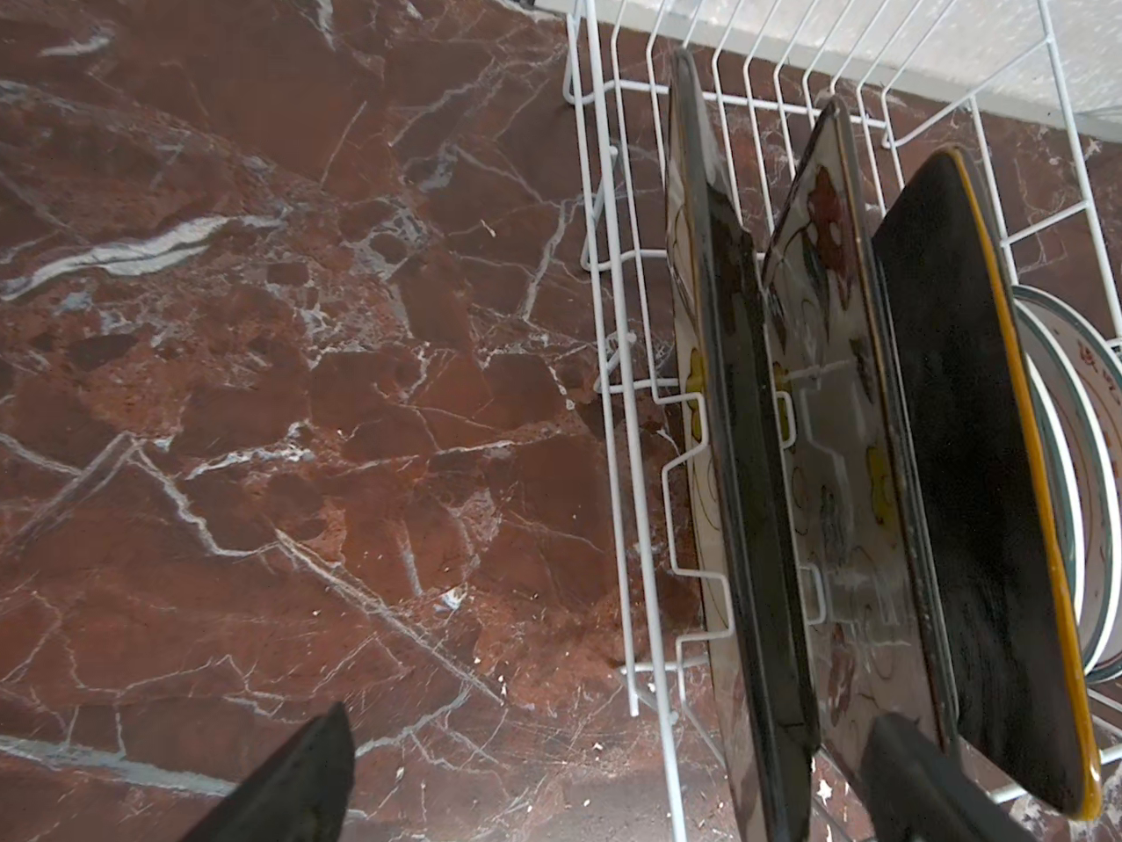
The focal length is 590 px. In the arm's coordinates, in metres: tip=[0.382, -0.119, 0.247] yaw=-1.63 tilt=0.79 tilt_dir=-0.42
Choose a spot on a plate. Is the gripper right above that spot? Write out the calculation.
Plate: at (1097, 586)
Where the gripper would land: (450, 635)
Offset right in the picture ≈ 0.224 m
Offset up in the picture ≈ 0.021 m
Picture right, in the arm's axes = (cos(yaw), sin(yaw)) = (cos(-1.63), sin(-1.63)) = (-0.059, -0.998)
Picture up, in the arm's axes = (-sin(yaw), cos(yaw)) = (0.998, -0.059)
Move = offset right × picture right + offset up × picture up = 0.224 × (-0.059, -0.998) + 0.021 × (0.998, -0.059) = (0.008, -0.225) m
New position = tip + move = (0.382, -0.119) + (0.008, -0.225) = (0.390, -0.344) m
Distance to move = √(0.008² + (-0.225)²) = 0.225 m
Lined up (within 0.02 m)? 0.225 ≥ 0.02, so no
